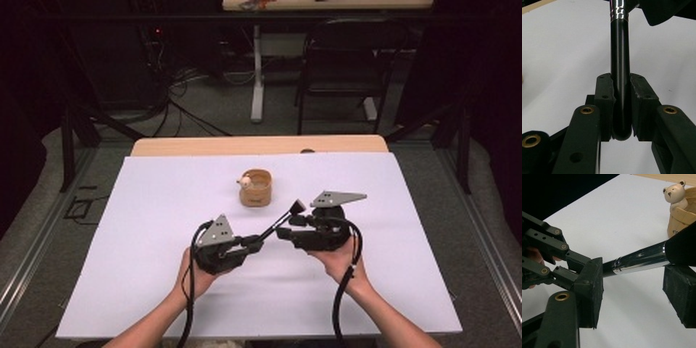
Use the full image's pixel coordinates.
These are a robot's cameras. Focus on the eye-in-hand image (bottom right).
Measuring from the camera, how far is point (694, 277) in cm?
6.6

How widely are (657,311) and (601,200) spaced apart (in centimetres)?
37.4

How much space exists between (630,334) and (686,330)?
6.8 centimetres

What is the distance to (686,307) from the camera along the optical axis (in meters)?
0.065

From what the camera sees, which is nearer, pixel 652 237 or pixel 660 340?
pixel 660 340

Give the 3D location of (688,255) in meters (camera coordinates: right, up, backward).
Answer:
(0.036, 0.002, -0.069)

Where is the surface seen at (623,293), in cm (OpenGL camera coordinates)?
(2.3, -5.0, -24.2)

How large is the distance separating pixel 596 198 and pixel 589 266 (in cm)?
43.9

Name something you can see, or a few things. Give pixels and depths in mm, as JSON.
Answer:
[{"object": "brush", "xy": [669, 256], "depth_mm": 76}]

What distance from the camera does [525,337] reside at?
63 mm

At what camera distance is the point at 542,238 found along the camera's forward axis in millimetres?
167

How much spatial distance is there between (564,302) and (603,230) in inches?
12.43

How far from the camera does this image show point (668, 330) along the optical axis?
7.36 inches

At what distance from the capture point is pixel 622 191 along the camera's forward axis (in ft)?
1.543

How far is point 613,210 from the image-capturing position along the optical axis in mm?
413

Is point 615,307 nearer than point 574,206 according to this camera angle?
Yes

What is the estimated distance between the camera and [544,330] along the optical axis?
0.172 feet
